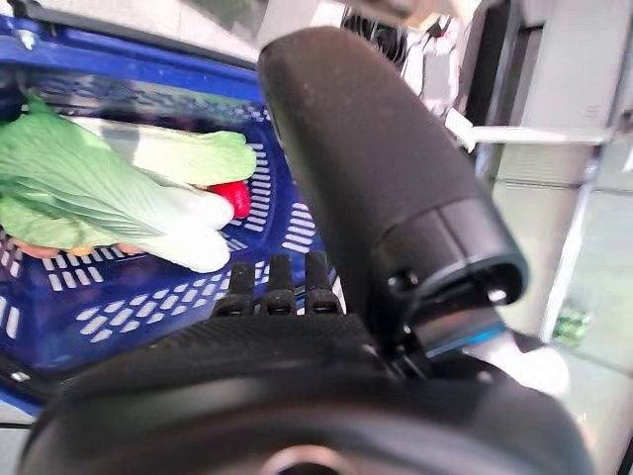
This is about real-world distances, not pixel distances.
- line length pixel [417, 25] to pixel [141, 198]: 457 mm
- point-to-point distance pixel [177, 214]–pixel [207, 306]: 127 mm
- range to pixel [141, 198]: 343 mm
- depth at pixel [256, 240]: 544 mm
